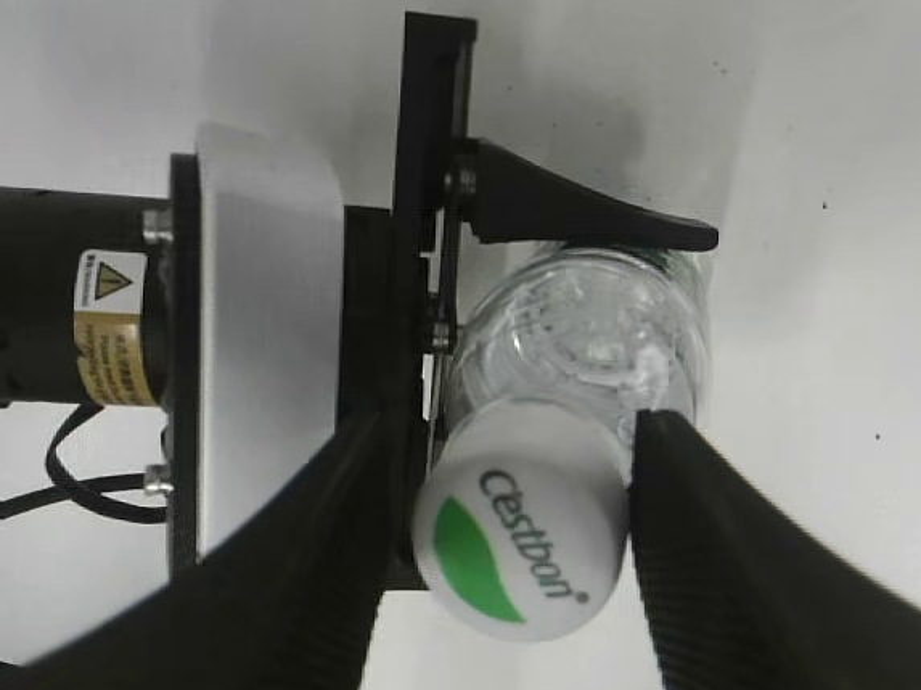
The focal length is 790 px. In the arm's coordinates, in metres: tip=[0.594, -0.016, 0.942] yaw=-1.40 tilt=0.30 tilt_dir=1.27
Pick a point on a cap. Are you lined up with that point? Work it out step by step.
Cap: at (518, 549)
Where the gripper would land: (511, 469)
Error right in the image ~ 0.004 m
Error up in the image ~ -0.004 m
Image right, in the arm's axes = (cos(yaw), sin(yaw)) = (cos(-1.40), sin(-1.40)) = (0.170, -0.985)
Image up, in the arm's axes = (-sin(yaw), cos(yaw)) = (0.985, 0.170)
Move = error right * image right + error up * image up = 0.004 * (0.170, -0.985) + (-0.004) * (0.985, 0.170) = (-0.003, -0.005) m
Goal = tip + move = (0.594, -0.016) + (-0.003, -0.005) = (0.591, -0.021) m
Distance to move = sqrt((-0.003)**2 + (-0.005)**2) = 0.006 m
Lined up (within 0.02 m)? 0.006 < 0.02, so yes
